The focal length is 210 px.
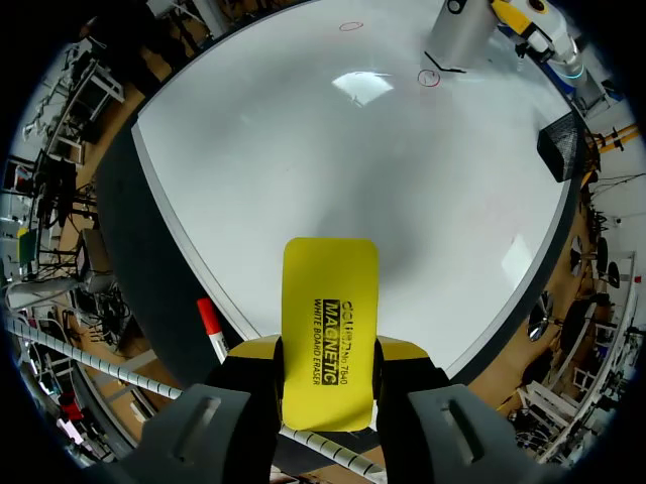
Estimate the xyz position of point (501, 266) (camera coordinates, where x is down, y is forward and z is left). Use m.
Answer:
(0.022, 0.174, -0.187)

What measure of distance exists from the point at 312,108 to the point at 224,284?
19.8 centimetres

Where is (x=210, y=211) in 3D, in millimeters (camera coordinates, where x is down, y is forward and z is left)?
(-35, 187, 118)

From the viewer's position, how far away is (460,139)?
0.18 metres

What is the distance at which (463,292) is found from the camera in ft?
0.57

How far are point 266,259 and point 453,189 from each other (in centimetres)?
19.0

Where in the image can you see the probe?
(459, 34)

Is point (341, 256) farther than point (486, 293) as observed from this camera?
No

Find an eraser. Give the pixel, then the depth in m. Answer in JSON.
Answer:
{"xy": [213, 327], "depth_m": 0.179}

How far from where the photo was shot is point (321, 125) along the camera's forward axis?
18.6 centimetres

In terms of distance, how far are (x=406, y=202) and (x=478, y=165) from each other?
0.11 metres

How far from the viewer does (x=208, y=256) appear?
18.6 cm

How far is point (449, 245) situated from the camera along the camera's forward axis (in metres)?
0.18

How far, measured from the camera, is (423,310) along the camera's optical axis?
0.18 metres

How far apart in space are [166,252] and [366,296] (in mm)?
224

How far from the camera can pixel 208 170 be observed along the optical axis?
18.9cm

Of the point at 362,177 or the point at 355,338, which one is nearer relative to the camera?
the point at 355,338

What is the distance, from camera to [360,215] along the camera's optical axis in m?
0.18
